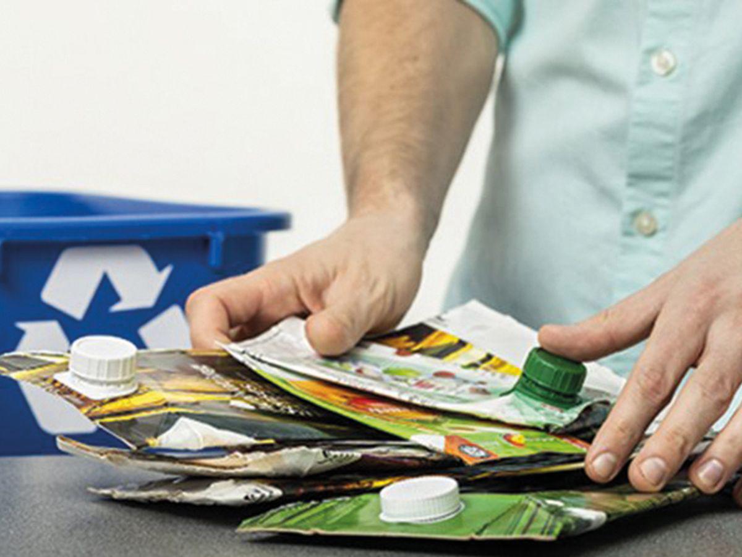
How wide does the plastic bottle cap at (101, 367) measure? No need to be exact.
About 29 millimetres.
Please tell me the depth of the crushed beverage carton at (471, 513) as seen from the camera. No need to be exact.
About 762 millimetres.
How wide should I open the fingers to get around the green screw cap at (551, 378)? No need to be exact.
About 30 millimetres.
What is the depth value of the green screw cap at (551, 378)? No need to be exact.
About 882 millimetres.
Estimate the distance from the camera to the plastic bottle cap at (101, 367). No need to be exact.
About 825 millimetres.
